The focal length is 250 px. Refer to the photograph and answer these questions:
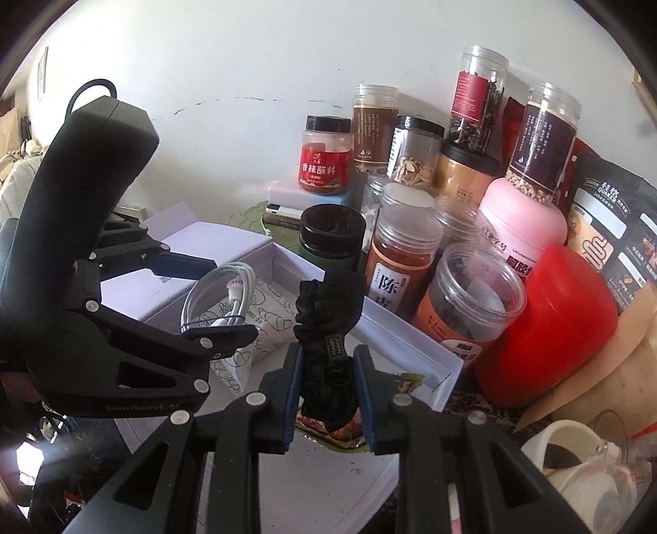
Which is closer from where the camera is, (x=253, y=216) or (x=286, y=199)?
(x=286, y=199)

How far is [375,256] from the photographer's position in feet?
0.727

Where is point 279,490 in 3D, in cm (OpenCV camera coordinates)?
(-3.7, 15.8, 14.3)

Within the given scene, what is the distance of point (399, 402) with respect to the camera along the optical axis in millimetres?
74

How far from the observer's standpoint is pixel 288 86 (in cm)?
29.7

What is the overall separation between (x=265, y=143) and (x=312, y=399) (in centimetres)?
40.8

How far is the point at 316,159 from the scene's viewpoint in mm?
302

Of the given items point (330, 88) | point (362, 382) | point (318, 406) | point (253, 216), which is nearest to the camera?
point (362, 382)

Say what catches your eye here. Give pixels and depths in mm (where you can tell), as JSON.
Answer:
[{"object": "black scrunchie", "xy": [329, 304], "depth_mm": 137}, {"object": "white kettle", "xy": [575, 464]}, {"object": "cable", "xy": [205, 288]}, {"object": "snack packet", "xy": [341, 436], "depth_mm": 150}]

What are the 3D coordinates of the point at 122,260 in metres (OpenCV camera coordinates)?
(-0.128, -0.015, 0.119)

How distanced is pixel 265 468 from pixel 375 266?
19.8 centimetres

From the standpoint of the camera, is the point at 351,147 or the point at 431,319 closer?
the point at 431,319

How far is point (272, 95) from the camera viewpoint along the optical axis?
12.33 inches

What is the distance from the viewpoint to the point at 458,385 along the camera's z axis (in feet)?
0.728

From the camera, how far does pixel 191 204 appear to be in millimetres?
523

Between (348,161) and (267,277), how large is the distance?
188 millimetres

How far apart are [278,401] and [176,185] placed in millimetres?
617

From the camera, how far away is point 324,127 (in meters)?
0.279
